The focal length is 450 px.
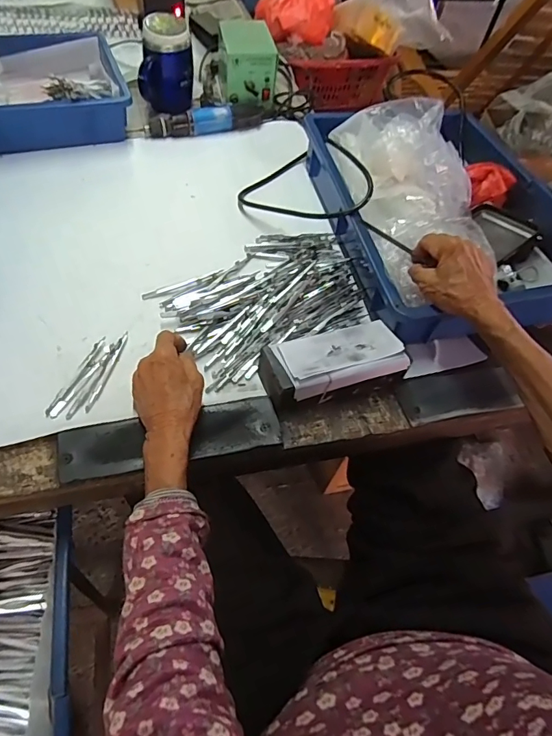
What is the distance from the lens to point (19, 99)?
80.5 centimetres

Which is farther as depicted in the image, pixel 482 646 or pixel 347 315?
pixel 347 315

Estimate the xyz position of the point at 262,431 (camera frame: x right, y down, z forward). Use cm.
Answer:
(-1.7, 6.4, 45.7)

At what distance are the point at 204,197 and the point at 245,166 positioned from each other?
0.104 m

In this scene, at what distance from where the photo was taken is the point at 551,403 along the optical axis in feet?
1.340

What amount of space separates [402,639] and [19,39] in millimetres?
1339

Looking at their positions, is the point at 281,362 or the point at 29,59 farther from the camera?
the point at 29,59

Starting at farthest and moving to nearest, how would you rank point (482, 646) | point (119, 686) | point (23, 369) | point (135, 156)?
point (135, 156) → point (23, 369) → point (482, 646) → point (119, 686)

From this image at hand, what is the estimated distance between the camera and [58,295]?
0.537 metres

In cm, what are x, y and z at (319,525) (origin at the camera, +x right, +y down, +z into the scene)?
(9.6, 38.1, 111.6)

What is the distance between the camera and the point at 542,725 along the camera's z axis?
25.5 centimetres

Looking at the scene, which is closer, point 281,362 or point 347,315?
point 281,362

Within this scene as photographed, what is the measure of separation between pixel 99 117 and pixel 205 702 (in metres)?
0.807

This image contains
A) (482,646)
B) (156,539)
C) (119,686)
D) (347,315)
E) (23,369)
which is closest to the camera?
(119,686)

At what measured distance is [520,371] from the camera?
0.432 metres

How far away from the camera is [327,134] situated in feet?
2.304

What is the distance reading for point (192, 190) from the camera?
70.9 cm

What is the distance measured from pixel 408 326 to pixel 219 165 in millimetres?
446

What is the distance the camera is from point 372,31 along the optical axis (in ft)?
3.476

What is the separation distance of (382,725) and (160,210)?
2.105 ft

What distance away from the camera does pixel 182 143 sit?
0.787m

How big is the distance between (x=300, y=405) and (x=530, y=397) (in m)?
0.210

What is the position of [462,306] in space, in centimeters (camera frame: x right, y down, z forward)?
(18.1, -6.0, 47.2)
